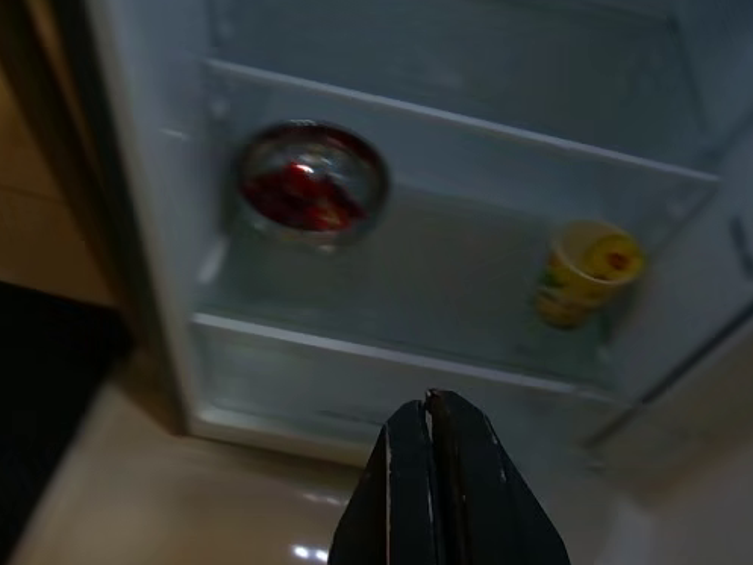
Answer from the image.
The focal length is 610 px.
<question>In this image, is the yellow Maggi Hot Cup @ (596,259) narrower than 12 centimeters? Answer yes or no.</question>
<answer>Yes</answer>
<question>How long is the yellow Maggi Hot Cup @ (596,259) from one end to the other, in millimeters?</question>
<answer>About 110 millimeters, I think.</answer>
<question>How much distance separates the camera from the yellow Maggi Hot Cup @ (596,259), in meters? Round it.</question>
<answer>0.60 meters, roughly.</answer>
